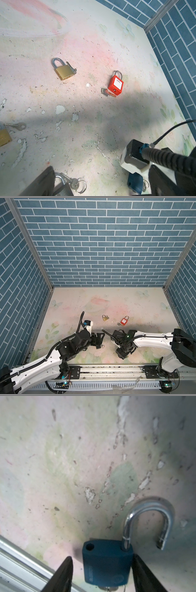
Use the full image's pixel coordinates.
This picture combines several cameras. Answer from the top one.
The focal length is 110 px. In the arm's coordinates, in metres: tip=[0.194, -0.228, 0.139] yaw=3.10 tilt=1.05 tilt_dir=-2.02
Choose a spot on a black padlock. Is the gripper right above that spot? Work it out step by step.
Black padlock: pixel (65, 186)
Where the gripper would land: (56, 168)
Error right in the picture ≈ 0.015 m
Error up in the picture ≈ -0.025 m
Picture right, in the arm's axes = (cos(yaw), sin(yaw)) = (cos(3.10), sin(3.10)) = (-0.999, 0.042)
Picture up, in the arm's axes = (-sin(yaw), cos(yaw)) = (-0.042, -0.999)
Move = error right × picture right + error up × picture up = 0.015 × (-0.999, 0.042) + (-0.025) × (-0.042, -0.999) = (-0.014, 0.026) m
Target = tip + move = (0.194, -0.228) + (-0.014, 0.026) = (0.180, -0.202) m
Distance to move = √((-0.014)² + 0.026²) = 0.030 m
Lined up (within 0.02 m)? 0.030 ≥ 0.02, so no
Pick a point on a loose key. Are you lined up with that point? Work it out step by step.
Loose key: pixel (16, 126)
Where the gripper would land: (56, 168)
Error right in the picture ≈ -0.074 m
Error up in the picture ≈ 0.059 m
Picture right, in the arm's axes = (cos(yaw), sin(yaw)) = (cos(3.10), sin(3.10)) = (-0.999, 0.042)
Picture up, in the arm's axes = (-sin(yaw), cos(yaw)) = (-0.042, -0.999)
Move = error right × picture right + error up × picture up = -0.074 × (-0.999, 0.042) + 0.059 × (-0.042, -0.999) = (0.071, -0.062) m
Target = tip + move = (0.194, -0.228) + (0.071, -0.062) = (0.265, -0.290) m
Distance to move = √(0.071² + (-0.062)²) = 0.094 m
Lined up (within 0.02 m)? 0.094 ≥ 0.02, so no
